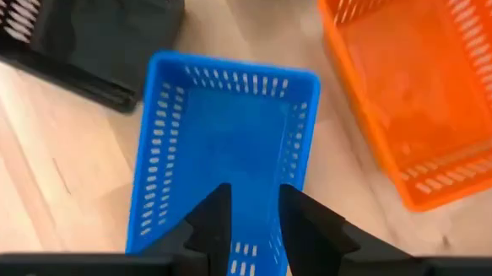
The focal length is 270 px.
Swinging the camera right or left: which one points it more at the orange basket at pixel [415, 45]?
right

Someone sees this photo reflected in a mirror. Which half, right or left, should they look at to find the part of the orange basket at pixel [415, 45]?
left

